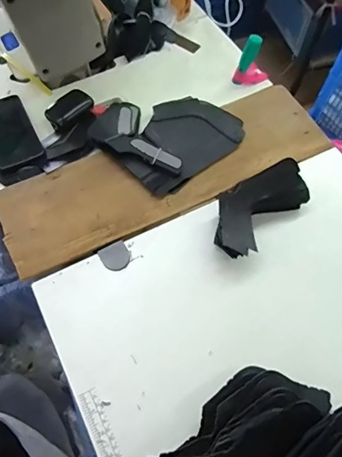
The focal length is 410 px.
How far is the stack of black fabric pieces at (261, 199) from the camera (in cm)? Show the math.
Opposite edges: (214, 241), (307, 186)
Physical span ≈ 15.8 cm
Apparent span = √((307 - 214)² + (241 - 186)²) = 108 px
Distance from the camera = focal length × physical span / apparent span = 410 × 15.8 / 108 = 60.0 cm
